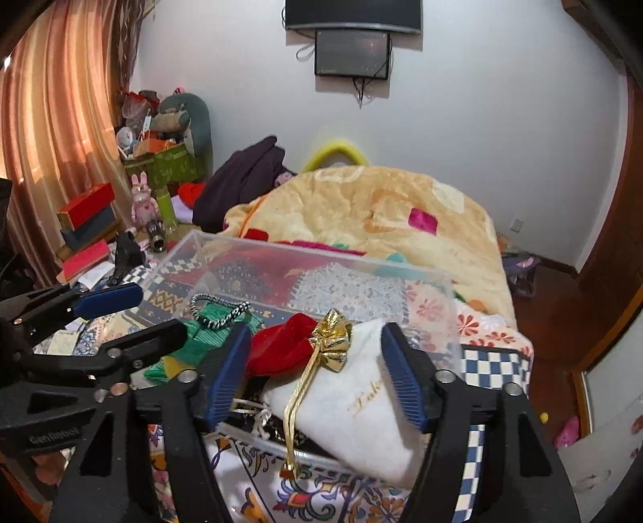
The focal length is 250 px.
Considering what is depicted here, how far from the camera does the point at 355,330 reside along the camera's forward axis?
0.532 ft

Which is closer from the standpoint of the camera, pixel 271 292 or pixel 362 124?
pixel 271 292

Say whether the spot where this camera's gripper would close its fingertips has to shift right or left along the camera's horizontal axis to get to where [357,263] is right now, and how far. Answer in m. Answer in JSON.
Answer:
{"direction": "right", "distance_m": 0.034}

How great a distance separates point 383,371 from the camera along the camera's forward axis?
12.0 cm

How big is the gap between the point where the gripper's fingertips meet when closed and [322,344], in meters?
0.013

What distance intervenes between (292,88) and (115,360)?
1.547 meters

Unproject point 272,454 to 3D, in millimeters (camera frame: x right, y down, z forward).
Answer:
(-32, 143, 149)

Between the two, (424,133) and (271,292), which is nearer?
(271,292)

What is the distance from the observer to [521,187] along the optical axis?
3.649 ft

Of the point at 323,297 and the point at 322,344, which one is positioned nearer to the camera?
the point at 322,344

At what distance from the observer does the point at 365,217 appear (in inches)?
25.43

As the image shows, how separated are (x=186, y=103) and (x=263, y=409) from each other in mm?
1814

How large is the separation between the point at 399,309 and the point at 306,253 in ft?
0.331

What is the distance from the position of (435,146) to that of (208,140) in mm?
1437

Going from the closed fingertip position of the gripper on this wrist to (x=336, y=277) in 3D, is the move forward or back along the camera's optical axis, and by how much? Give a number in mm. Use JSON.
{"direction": "forward", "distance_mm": 90}

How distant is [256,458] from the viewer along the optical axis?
0.146 metres

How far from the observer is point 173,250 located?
0.707 feet

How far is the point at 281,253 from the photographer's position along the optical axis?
219mm

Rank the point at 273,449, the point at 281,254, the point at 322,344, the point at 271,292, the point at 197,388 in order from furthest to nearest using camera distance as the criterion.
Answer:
the point at 271,292
the point at 281,254
the point at 322,344
the point at 273,449
the point at 197,388

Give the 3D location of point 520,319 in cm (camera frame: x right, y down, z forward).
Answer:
(111.9, 28.5, 98.6)

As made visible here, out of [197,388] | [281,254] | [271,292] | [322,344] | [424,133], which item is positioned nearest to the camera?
[197,388]

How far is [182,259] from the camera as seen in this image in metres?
0.227

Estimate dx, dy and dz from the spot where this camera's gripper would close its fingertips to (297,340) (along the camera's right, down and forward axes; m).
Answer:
(-0.011, 0.007, 0.013)

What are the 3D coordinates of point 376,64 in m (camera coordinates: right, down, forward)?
(0.318, -1.035, 0.927)

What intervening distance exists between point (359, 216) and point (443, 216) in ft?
0.798

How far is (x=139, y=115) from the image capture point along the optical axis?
4.033 ft

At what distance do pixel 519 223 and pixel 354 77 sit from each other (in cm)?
140.6
